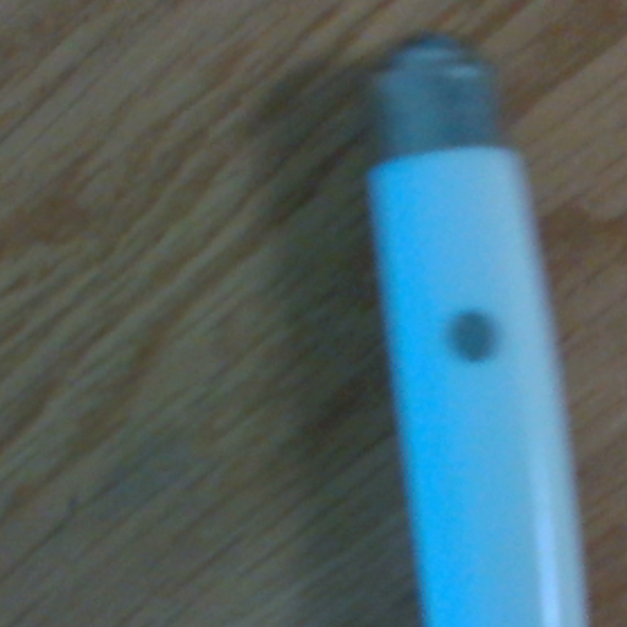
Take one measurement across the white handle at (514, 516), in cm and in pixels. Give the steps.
True size ≈ 1.7 cm
Edges: (411, 529), (579, 508)
Size in pixels = √((579 - 411)² + (529 - 508)²) = 169 px
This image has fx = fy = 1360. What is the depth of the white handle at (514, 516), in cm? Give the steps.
Depth = focal length · true size / size in pixels = 1360 · 1.7 / 169 = 13.7 cm
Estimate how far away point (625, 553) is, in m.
0.15
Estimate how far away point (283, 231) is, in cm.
15.5
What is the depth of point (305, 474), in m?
0.15
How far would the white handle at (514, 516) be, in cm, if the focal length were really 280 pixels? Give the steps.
Depth = focal length · true size / size in pixels = 280 · 1.7 / 169 = 2.8 cm
